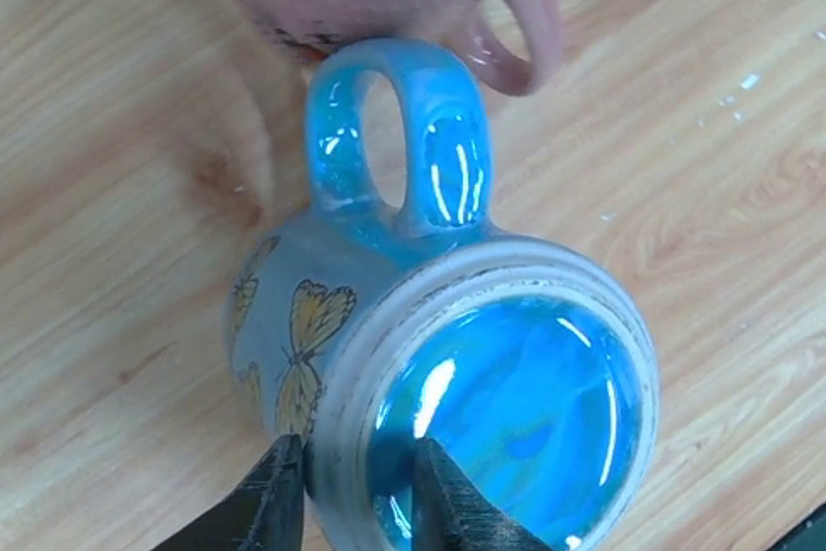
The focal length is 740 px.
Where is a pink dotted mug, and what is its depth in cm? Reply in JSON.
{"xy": [323, 0], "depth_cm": 18.1}
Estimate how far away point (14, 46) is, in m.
0.202
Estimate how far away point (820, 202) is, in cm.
31.3
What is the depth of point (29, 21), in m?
0.202
